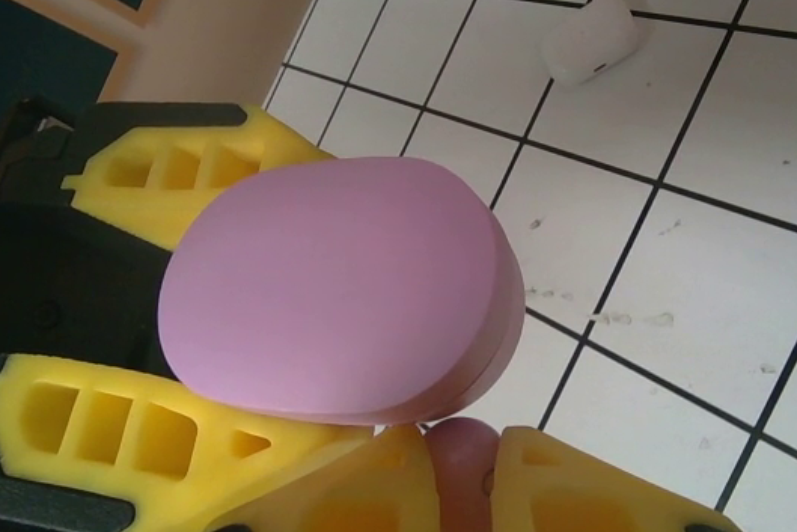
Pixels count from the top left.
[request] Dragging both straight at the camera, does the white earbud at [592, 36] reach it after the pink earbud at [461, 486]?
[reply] yes
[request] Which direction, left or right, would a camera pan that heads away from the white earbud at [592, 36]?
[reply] left
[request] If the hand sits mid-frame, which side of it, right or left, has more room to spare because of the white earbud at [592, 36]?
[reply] left
